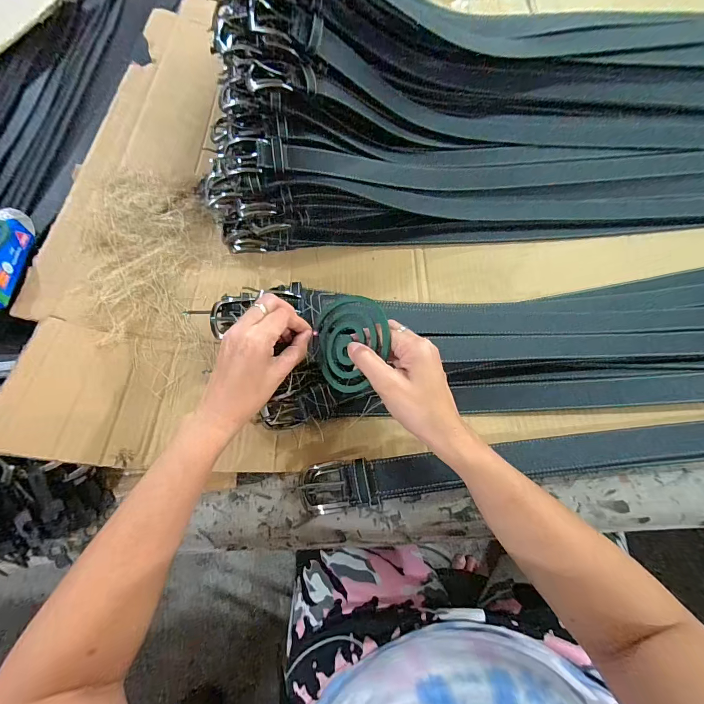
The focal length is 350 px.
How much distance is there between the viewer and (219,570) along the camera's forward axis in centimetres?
100.0

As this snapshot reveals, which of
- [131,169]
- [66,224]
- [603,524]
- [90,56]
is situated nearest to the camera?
[603,524]

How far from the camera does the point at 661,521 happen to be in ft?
1.111

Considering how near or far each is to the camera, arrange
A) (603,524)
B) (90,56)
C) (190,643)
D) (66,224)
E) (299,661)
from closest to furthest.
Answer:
(603,524), (299,661), (66,224), (90,56), (190,643)

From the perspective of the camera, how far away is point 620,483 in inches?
13.95

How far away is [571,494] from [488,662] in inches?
6.74

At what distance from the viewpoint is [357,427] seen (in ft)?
1.295

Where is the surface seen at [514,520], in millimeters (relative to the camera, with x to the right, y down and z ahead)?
(130, 135, 278)

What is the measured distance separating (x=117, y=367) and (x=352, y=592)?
37.5 centimetres

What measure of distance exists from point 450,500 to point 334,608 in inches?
7.74

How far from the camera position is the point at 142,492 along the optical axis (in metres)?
0.272

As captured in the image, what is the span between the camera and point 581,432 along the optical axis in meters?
0.380

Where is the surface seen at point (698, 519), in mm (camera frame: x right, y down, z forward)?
(340, 164, 339)

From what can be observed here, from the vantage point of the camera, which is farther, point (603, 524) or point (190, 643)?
point (190, 643)

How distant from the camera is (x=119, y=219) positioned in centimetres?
45.3

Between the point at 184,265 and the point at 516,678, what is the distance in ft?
1.829

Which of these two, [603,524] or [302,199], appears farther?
[302,199]

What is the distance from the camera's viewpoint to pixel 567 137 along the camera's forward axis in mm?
504

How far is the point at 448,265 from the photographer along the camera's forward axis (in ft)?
1.619

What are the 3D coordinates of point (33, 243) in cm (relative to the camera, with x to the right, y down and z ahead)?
(-39.2, -13.3, 42.6)

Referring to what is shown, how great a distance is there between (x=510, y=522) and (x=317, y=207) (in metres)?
0.413

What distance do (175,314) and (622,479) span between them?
537 mm

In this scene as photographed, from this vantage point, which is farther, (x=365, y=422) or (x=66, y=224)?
(x=66, y=224)
